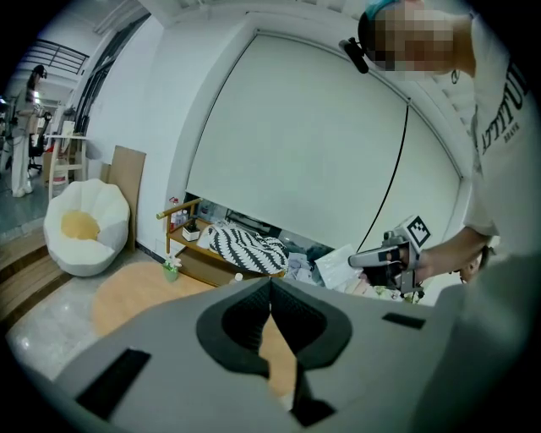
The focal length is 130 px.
What's the z-distance of pixel (195, 188) from the camera (cm)?

102.4 cm

What's the z-distance of pixel (192, 235) from the camera (cm)?

61.2 cm

What's the z-distance of pixel (173, 209) from the camera (cm)?

58.9 cm

What's the z-distance of pixel (333, 154) from the camera (cm)?

91.5 cm

